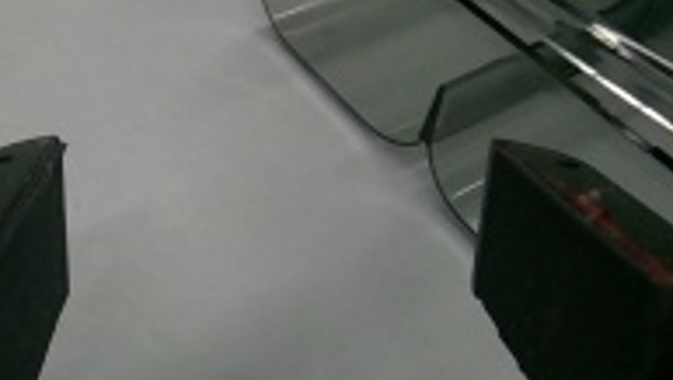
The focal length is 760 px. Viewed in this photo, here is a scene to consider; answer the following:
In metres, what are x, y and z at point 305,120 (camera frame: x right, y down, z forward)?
(-0.008, -0.016, 0.170)

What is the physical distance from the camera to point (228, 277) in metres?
0.14

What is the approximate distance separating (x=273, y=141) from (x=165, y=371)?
57 millimetres

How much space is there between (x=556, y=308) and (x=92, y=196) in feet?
0.31

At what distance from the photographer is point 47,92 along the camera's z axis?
0.16 metres

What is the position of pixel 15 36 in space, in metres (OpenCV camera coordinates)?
(-0.078, -0.037, 0.173)

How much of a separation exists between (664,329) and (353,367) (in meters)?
0.07

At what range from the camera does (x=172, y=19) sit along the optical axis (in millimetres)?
184

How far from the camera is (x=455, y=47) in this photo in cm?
14.3

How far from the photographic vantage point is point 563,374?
8.7cm

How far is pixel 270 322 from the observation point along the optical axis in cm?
13.8

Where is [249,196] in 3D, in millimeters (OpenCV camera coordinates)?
(-18, 1, 154)

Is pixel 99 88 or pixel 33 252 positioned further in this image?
pixel 99 88

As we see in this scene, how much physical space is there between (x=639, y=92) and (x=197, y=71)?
0.313 ft

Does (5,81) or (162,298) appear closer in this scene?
(162,298)

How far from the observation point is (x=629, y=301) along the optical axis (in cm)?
7.7

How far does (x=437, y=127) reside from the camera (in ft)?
0.48

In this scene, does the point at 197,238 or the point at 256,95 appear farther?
the point at 256,95

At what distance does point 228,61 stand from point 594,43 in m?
0.09

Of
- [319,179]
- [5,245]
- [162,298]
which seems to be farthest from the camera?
[319,179]

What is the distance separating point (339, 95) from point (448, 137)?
35 millimetres

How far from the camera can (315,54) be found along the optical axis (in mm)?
173

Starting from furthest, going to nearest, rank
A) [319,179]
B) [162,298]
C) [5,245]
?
[319,179], [162,298], [5,245]
